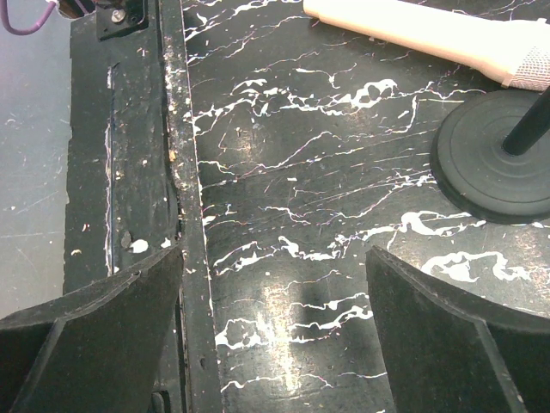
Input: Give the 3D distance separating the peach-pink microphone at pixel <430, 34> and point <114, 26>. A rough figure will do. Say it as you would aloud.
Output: Thirty-seven centimetres.
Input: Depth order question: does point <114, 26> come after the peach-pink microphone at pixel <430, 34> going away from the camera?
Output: Yes.
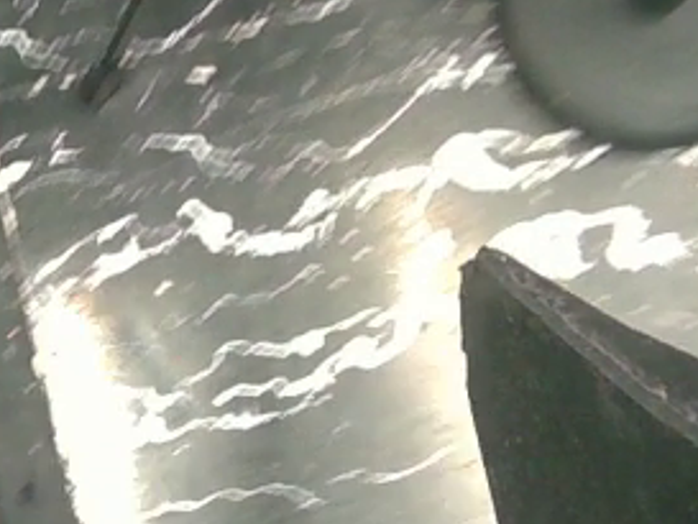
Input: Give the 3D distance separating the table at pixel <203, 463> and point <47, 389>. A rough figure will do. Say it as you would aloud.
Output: Seven centimetres.
